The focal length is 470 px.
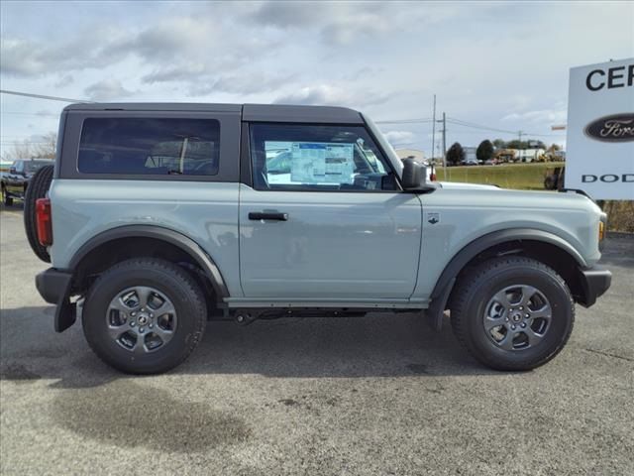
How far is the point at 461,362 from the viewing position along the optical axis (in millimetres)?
3668

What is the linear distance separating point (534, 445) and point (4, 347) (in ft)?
13.7

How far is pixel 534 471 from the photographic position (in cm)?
234

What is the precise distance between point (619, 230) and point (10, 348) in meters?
11.6

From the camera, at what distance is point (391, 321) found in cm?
465

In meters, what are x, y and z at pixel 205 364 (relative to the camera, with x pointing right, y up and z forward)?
(-0.88, -0.99, 3.66)

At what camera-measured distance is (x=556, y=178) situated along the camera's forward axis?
15.6 metres

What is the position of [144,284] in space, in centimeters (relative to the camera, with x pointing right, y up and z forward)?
(-125, -33, 336)

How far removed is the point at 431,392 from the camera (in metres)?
3.17

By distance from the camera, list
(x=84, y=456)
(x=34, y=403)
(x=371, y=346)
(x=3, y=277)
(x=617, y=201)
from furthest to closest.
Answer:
1. (x=617, y=201)
2. (x=3, y=277)
3. (x=371, y=346)
4. (x=34, y=403)
5. (x=84, y=456)

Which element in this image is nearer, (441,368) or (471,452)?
(471,452)

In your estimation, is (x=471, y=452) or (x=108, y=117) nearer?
(x=471, y=452)

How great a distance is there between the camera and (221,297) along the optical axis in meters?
3.48

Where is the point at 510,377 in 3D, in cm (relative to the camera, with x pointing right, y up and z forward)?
(142, -102, 341)

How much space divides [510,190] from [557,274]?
721mm

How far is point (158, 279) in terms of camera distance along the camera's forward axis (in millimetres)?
3346

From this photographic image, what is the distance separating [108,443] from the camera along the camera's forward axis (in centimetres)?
260

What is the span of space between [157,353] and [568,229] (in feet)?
10.4

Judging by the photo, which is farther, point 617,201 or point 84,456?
point 617,201

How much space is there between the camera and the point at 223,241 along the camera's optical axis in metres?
3.37

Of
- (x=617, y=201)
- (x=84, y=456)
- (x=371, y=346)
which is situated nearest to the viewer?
(x=84, y=456)

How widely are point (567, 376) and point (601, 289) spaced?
2.35 feet

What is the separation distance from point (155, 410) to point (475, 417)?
6.54ft
